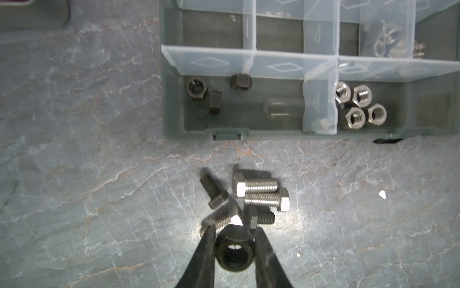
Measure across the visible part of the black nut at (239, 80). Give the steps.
Real size ~ 2.2 cm
Endpoints: (230, 80), (251, 82)
Size in pixels = sqrt((251 - 230)**2 + (82 - 80)**2) = 21 px
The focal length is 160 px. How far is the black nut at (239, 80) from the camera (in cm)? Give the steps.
Distance = focal length * real size / size in pixels = 160 * 2.2 / 21 = 16.8 cm
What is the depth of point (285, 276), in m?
0.060
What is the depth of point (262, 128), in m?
0.184
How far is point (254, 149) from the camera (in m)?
0.187
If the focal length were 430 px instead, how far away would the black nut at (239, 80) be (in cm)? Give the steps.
Distance = focal length * real size / size in pixels = 430 * 2.2 / 21 = 45.0 cm
